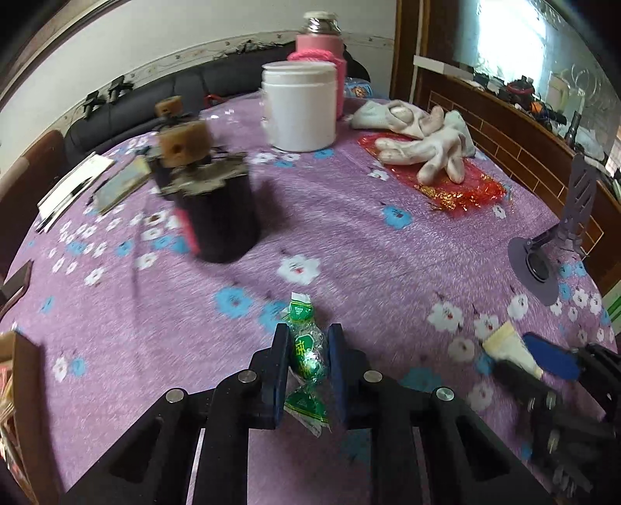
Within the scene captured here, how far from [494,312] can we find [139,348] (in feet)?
0.821

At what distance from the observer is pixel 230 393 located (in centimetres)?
6.8

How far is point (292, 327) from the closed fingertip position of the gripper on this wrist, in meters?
0.014

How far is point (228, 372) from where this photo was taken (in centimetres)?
12.0

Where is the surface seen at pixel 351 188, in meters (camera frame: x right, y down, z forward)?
(0.037, -0.064, 0.185)

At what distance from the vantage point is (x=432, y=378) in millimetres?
115

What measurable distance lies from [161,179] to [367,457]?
27.8cm

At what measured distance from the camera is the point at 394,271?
15.7 cm

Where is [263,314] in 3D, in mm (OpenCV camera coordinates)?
(-26, 28, 141)

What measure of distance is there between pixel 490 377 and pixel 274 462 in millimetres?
141

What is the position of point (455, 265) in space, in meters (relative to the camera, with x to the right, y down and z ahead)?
(0.107, -0.002, 0.149)

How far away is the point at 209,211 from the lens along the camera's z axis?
132mm

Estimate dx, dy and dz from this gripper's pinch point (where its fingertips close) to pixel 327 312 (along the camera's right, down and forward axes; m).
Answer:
(0.013, -0.008, 0.012)

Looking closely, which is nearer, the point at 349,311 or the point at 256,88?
the point at 349,311

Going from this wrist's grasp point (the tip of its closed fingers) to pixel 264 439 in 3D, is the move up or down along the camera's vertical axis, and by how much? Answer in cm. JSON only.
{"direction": "down", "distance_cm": 5.5}

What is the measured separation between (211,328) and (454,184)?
26.7 cm

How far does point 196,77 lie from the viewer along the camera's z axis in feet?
2.668

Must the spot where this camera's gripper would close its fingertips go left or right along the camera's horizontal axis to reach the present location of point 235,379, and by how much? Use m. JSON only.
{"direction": "left", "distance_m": 0.025}

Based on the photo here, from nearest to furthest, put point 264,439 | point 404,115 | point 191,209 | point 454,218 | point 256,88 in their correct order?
point 264,439
point 191,209
point 454,218
point 404,115
point 256,88

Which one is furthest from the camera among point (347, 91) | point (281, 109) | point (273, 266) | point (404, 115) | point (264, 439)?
point (347, 91)

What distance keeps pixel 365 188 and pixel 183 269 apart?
159mm

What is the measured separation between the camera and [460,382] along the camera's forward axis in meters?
0.111

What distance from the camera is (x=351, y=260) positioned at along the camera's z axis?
0.533 ft

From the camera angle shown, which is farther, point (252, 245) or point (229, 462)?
point (252, 245)

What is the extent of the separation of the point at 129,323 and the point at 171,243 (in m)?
0.074

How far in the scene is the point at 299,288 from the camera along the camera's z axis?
0.152 meters

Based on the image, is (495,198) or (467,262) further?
(495,198)
